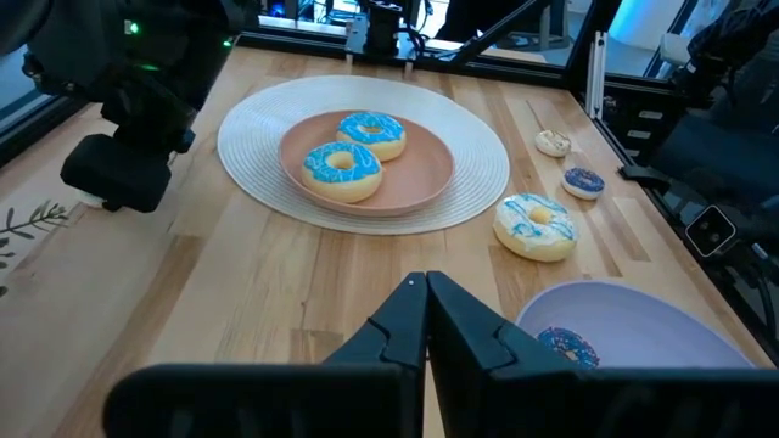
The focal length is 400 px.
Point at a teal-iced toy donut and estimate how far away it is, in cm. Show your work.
Location: (371, 129)
Edge pixels: (345, 119), (403, 147)
Size in pixels = √((403 - 345)² + (147 - 119)²) = 64 px
True size ≈ 8.0 cm
Depth = focal length × true size / size in pixels = 400 × 8.0 / 64 = 50.0 cm
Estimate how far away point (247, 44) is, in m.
0.712
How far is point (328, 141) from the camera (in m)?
0.481
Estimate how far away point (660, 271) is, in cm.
39.8
